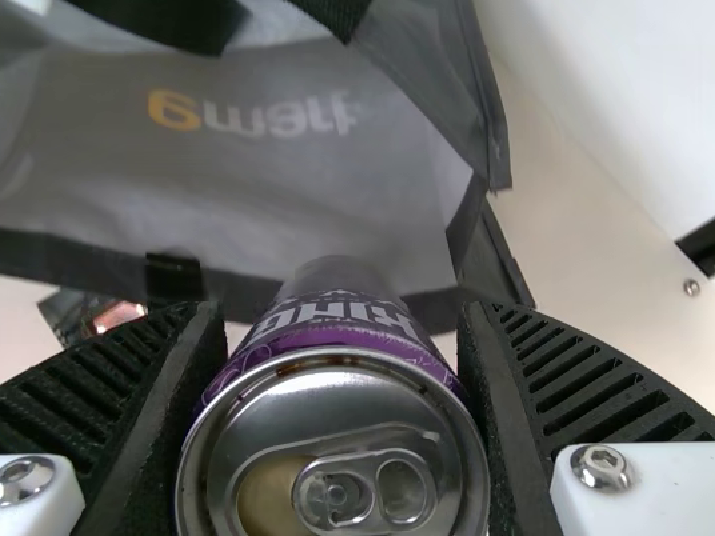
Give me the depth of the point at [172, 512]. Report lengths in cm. Roughly 8.8 cm from the viewpoint.
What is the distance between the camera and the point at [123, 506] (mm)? Roughly 67 mm from the viewpoint.
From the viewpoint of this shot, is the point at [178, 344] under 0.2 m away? Yep.
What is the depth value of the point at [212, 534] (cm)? It's about 8.9 cm away.
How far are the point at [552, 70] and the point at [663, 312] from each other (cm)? Estimated: 21.9 cm.
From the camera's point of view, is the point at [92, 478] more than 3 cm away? Yep.
